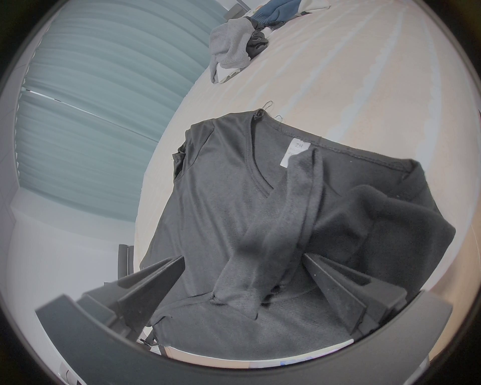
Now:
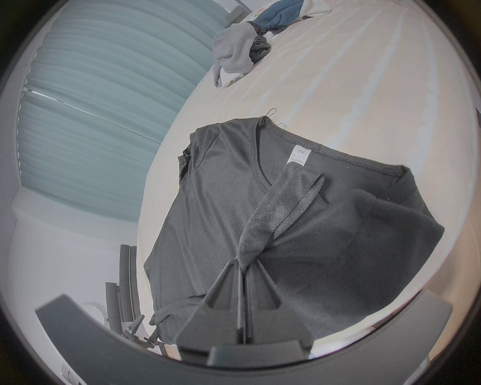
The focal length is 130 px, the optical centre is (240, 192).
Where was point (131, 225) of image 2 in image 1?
[129, 225]
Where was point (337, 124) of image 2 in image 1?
[338, 116]
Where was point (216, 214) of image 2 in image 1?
[209, 214]
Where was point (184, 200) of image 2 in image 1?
[178, 199]
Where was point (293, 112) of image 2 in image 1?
[291, 105]
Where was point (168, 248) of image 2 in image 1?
[163, 248]
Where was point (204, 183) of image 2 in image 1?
[198, 181]
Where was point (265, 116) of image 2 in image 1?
[261, 109]
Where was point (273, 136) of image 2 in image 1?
[269, 130]
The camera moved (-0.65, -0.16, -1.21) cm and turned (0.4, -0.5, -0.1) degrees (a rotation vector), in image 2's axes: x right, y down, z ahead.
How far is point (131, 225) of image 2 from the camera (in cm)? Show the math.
Match in image 1: (129, 225)
Lens distortion: too large to triangulate
Depth ~ 189.1 cm
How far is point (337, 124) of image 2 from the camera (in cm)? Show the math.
Match in image 1: (338, 116)
Lens distortion: too large to triangulate
Depth ~ 11.0 cm
